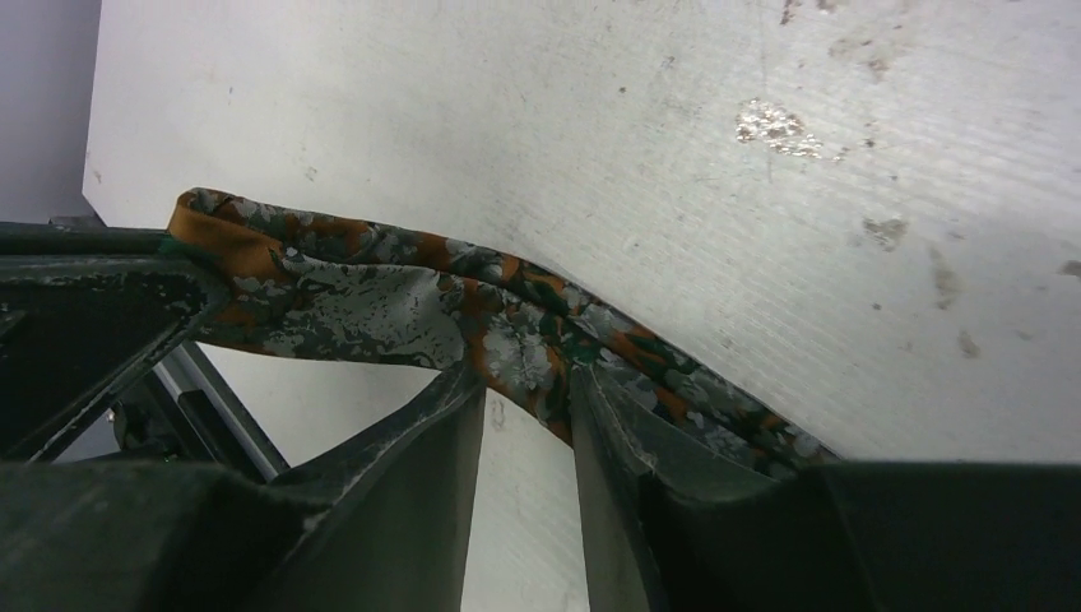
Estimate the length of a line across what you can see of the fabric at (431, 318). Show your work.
True size ~ 14.2 cm
Opposite edges: (210, 258), (778, 414)
Size in pixels = sqrt((778 - 210)**2 + (414 - 258)**2) = 589 px
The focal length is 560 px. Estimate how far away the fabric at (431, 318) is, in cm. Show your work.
Distance = focal length * true size / size in pixels = 560 * 14.2 / 589 = 13.5 cm
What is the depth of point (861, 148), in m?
0.12
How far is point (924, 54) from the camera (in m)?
0.12
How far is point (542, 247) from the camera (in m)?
0.18
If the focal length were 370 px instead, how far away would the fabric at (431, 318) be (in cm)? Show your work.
Distance = focal length * true size / size in pixels = 370 * 14.2 / 589 = 8.9 cm
